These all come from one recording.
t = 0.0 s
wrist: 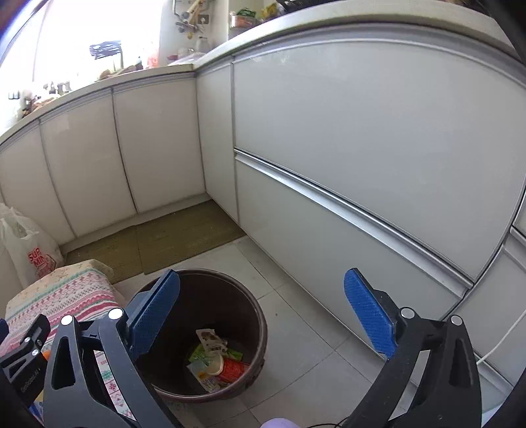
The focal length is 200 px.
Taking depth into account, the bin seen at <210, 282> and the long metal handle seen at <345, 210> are 30.4 centimeters apart.
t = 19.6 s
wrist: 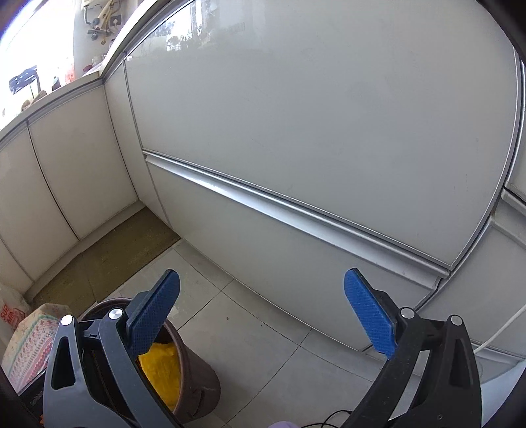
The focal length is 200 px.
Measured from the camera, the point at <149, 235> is 83.8 centimeters away.
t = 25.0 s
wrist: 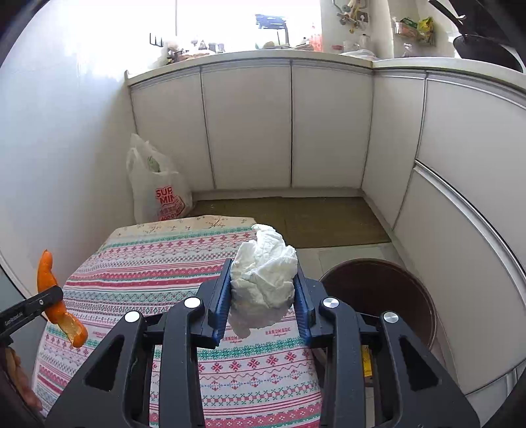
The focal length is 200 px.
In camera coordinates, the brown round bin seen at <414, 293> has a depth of 31.1 centimeters.
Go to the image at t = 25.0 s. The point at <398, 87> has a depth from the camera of 54.8 centimeters.
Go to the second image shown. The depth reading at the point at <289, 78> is 16.4 centimeters.
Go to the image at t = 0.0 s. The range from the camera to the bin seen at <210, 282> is 38.6 centimeters.
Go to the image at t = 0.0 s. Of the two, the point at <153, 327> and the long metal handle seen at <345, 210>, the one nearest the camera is the point at <153, 327>.
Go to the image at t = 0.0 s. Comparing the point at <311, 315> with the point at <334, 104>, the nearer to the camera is the point at <334, 104>.
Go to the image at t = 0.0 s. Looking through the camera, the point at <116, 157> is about 73.6 centimeters away.
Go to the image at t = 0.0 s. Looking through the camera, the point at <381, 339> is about 6.0 centimeters away.
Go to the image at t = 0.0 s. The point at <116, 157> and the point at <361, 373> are 125.2 centimeters apart.
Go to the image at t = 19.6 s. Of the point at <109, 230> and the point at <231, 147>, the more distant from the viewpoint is the point at <109, 230>.
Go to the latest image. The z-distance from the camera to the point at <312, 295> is 8.5 centimeters.
